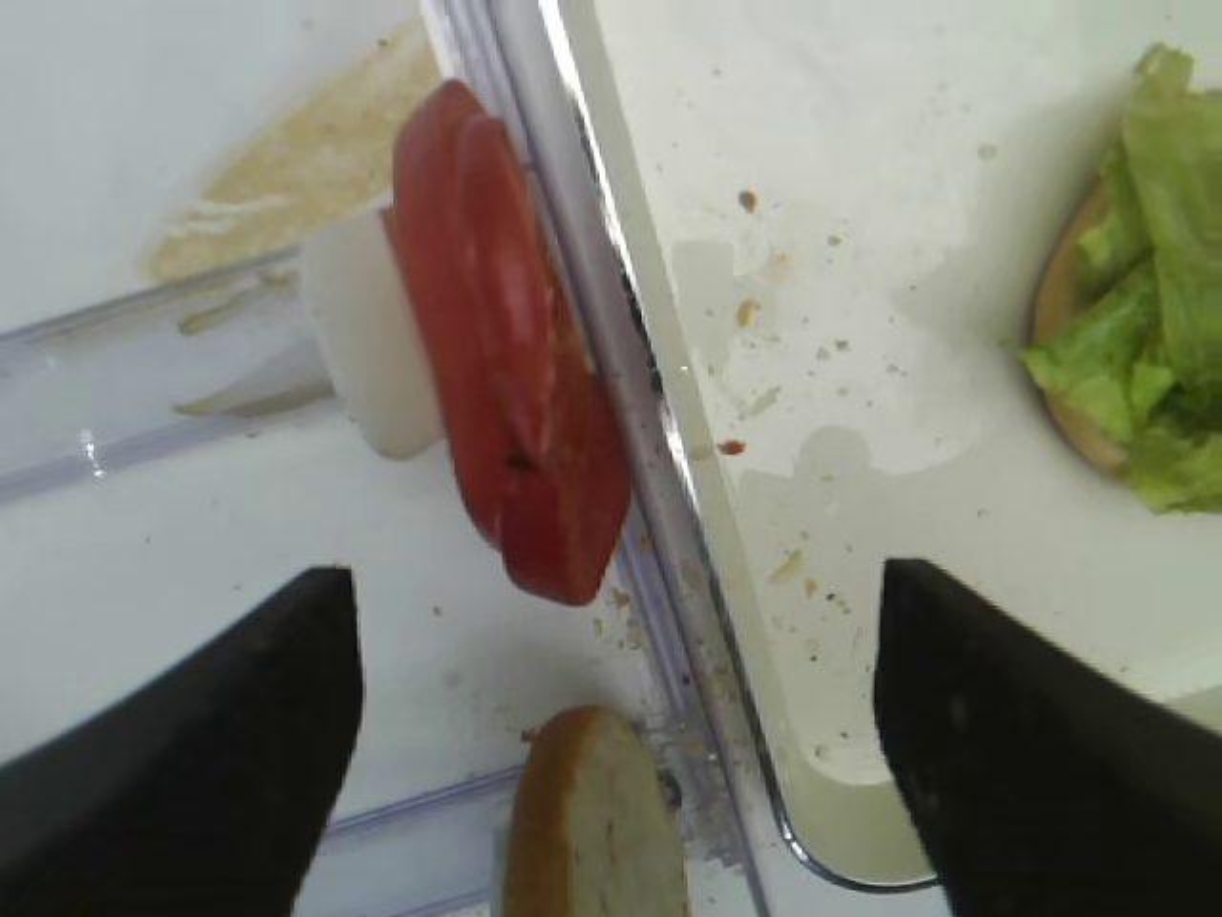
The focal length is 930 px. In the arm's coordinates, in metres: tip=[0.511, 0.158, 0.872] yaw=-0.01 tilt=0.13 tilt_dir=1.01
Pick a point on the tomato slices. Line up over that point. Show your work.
Tomato slices: pixel (512, 442)
Where the gripper would land: (598, 502)
Offset right in the picture ≈ -0.014 m
Offset up in the picture ≈ 0.015 m
Picture right, in the arm's axes = (cos(yaw), sin(yaw)) = (cos(-0.01), sin(-0.01)) = (1.000, -0.010)
Picture up, in the arm's axes = (-sin(yaw), cos(yaw)) = (0.010, 1.000)
Move = offset right · picture right + offset up · picture up = -0.014 · (1.000, -0.010) + 0.015 · (0.010, 1.000) = (-0.014, 0.015) m
New position = tip + move = (0.511, 0.158) + (-0.014, 0.015) = (0.497, 0.173) m
Length of the move = √((-0.014)² + 0.015²) = 0.021 m
Lined up before the move (within 0.02 m)? 0.021 ≥ 0.02, so no
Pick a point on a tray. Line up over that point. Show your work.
Tray: pixel (661, 449)
Where the gripper would land: (598, 502)
Offset right in the picture ≈ 0.017 m
Offset up in the picture ≈ -0.004 m
Picture right, in the arm's axes = (cos(yaw), sin(yaw)) = (cos(-0.01), sin(-0.01)) = (1.000, -0.010)
Picture up, in the arm's axes = (-sin(yaw), cos(yaw)) = (0.010, 1.000)
Move = offset right · picture right + offset up · picture up = 0.017 · (1.000, -0.010) + (-0.004) · (0.010, 1.000) = (0.017, -0.004) m
New position = tip + move = (0.511, 0.158) + (0.017, -0.004) = (0.528, 0.154) m
Length of the move = √(0.017² + (-0.004)²) = 0.017 m
Lined up before the move (within 0.02 m)? 0.017 < 0.02, so yes
